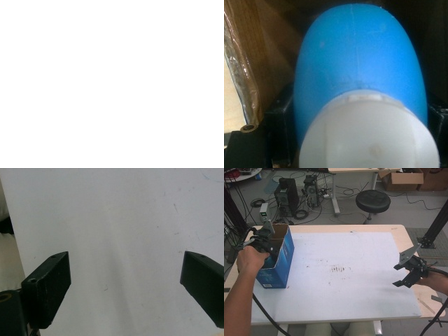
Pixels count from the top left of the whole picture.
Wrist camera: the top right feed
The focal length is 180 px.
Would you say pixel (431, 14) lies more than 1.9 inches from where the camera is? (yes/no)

yes

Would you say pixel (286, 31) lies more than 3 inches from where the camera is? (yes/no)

yes

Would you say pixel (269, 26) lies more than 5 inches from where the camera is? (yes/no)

no

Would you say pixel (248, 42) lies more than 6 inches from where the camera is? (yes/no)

no

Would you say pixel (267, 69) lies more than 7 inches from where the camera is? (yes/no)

no

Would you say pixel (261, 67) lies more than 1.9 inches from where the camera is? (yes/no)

yes

